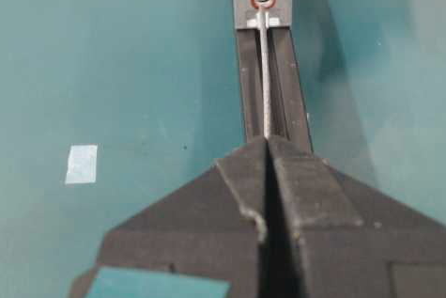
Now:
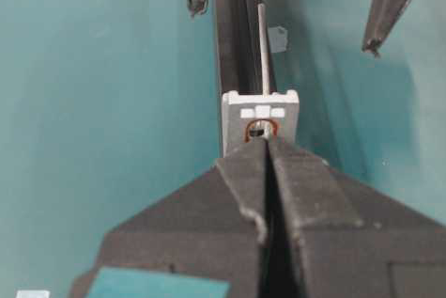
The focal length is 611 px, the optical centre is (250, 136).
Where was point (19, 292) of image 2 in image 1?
[72, 149]
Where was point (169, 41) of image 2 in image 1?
out of view
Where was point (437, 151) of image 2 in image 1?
[429, 29]
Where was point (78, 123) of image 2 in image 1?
[112, 22]
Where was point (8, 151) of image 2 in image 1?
[55, 46]
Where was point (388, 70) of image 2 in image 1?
out of view
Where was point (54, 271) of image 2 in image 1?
[100, 132]
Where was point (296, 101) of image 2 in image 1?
out of view
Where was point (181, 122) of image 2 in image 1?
[201, 17]
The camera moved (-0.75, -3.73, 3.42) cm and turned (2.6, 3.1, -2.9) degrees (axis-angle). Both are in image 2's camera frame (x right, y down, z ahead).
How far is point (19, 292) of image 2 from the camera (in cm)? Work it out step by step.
In image 1: (72, 149)
Lens distortion: small
Corrected for the turn = (72, 149) rotated by (-2.6, -3.1, 2.9) degrees = (34, 167)
Parallax in y = 167 - 292 = -125 px
Pixels from centre = 167 - 136 = 31 px
Depth = (focal length × move down - pixels from centre × move ahead) / parallax = (611 × (-3.73) - 31 × 3.42) / (-125) = (-2279.03 - 106.02) / (-125) = -2385.05 / (-125) = 19.1 cm
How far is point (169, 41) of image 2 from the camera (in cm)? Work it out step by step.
In image 1: out of view, so can't triangulate
Depth by eye ≈ 27.4 cm
